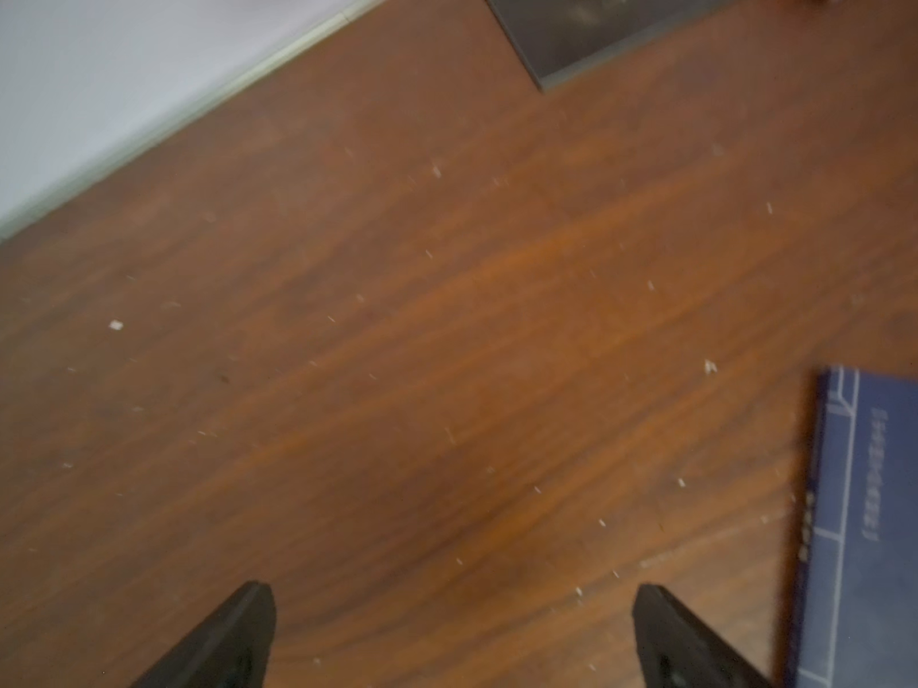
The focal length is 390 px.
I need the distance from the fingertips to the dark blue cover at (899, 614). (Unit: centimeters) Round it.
18 centimeters.
